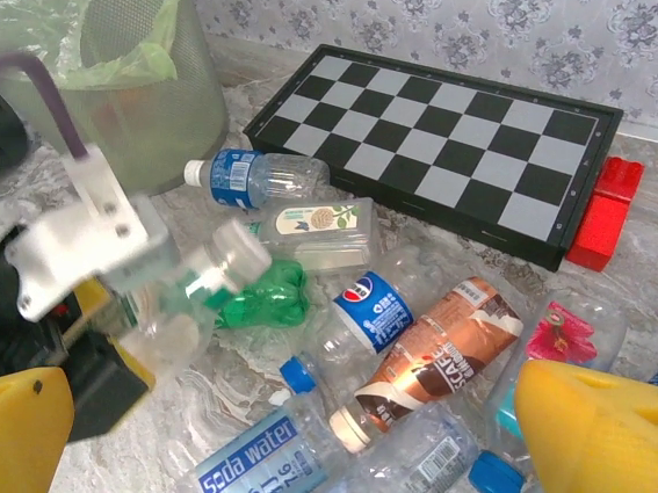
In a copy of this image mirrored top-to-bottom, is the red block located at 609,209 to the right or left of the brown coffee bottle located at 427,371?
right
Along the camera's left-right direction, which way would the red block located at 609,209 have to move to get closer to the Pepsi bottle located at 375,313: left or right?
left
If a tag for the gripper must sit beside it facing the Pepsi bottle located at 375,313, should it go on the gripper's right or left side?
right
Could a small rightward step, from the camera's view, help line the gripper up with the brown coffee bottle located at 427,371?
yes
